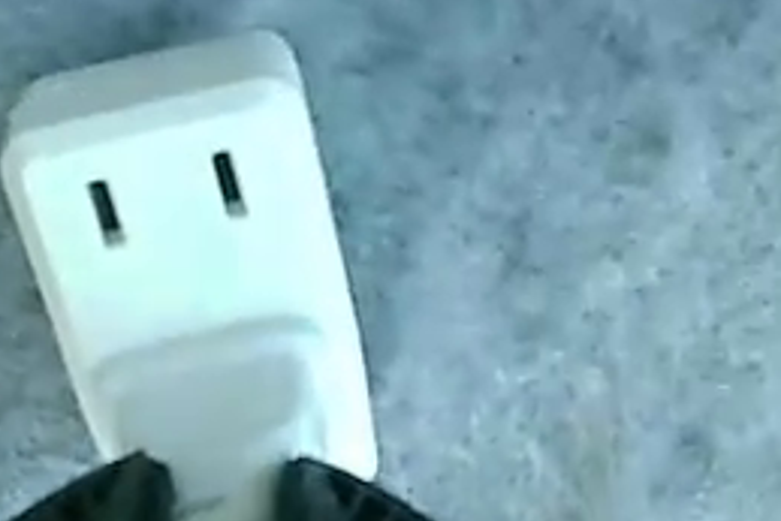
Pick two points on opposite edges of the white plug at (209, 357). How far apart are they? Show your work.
Actual span ≈ 2.8 cm
Edges: (78, 388), (356, 323)
Span in the image = √((356 − 78)² + (388 − 323)²) = 285 px
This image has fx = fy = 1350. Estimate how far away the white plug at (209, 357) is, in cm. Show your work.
Distance from the camera = focal length × actual span / span in the image = 1350 × 2.8 / 285 = 13.3 cm
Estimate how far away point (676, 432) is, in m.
0.161
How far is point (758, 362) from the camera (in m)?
0.157
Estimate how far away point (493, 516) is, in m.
0.164
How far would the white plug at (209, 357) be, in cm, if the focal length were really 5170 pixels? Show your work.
Distance from the camera = focal length × actual span / span in the image = 5170 × 2.8 / 285 = 50.8 cm
